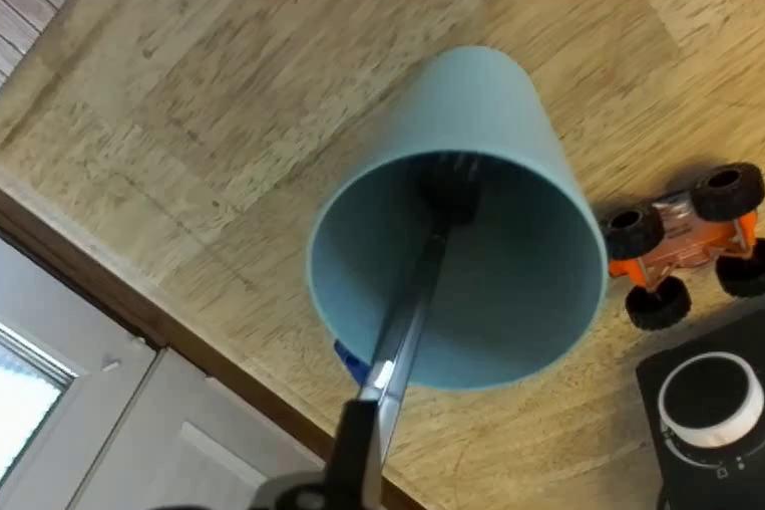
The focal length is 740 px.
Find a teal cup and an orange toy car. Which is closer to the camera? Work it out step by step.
Teal cup: at (523, 266), depth: about 26.4 cm
Orange toy car: at (689, 229), depth: about 31.7 cm
Depths: 26.4 < 31.7
Closer: teal cup
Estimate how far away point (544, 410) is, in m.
0.434
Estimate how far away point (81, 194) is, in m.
0.364
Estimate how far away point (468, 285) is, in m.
0.275
